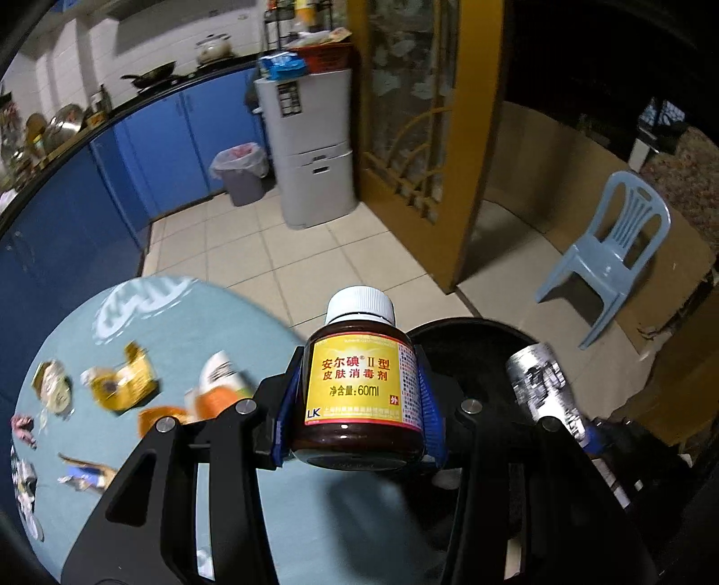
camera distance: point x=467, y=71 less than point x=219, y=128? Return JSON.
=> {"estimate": true}
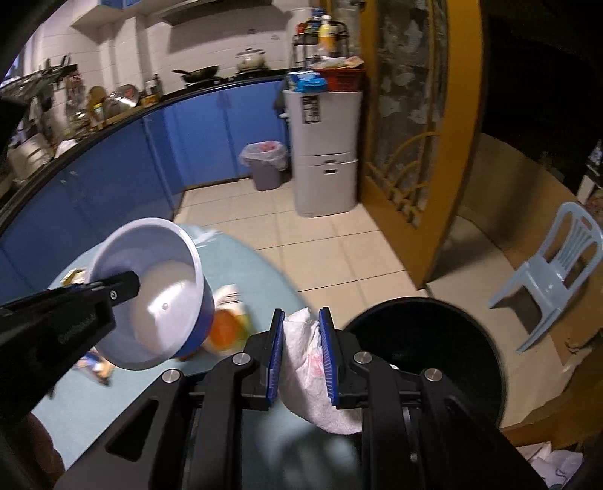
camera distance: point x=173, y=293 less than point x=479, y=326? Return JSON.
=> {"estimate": true}
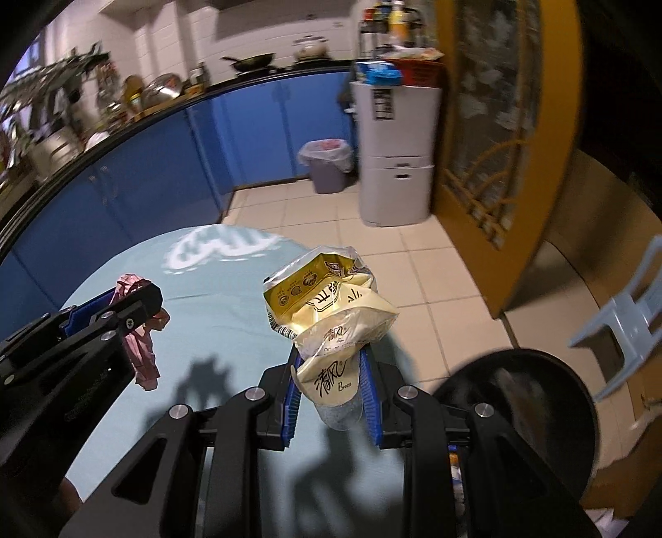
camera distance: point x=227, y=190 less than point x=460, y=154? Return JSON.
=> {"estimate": false}
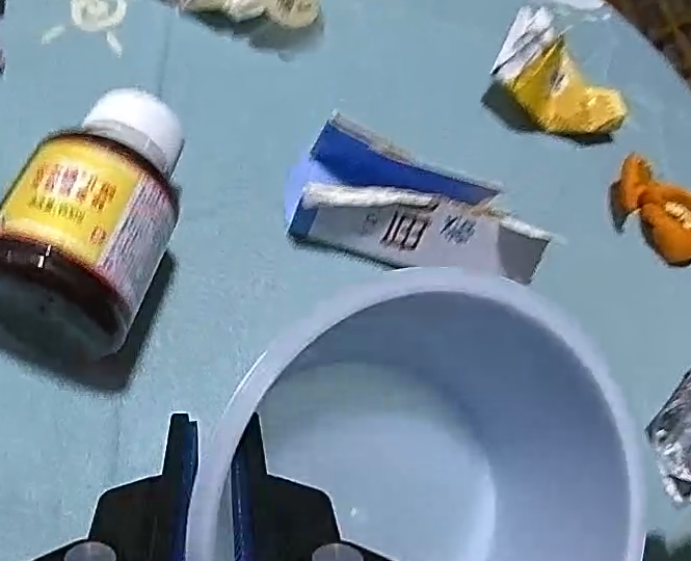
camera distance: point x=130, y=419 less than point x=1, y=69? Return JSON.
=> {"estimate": true}
